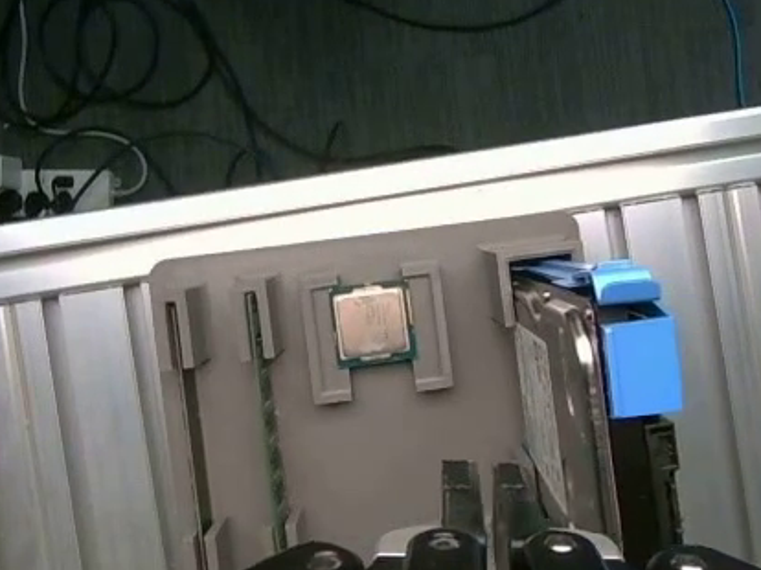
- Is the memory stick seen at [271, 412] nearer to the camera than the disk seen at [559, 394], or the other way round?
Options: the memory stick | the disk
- the disk
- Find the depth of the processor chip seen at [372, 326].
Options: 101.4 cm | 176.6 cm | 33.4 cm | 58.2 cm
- 33.4 cm
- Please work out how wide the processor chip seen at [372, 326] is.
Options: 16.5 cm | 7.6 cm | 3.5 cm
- 3.5 cm
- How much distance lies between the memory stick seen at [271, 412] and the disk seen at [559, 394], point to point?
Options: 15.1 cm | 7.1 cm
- 15.1 cm
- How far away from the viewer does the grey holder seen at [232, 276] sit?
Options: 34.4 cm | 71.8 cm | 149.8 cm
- 34.4 cm
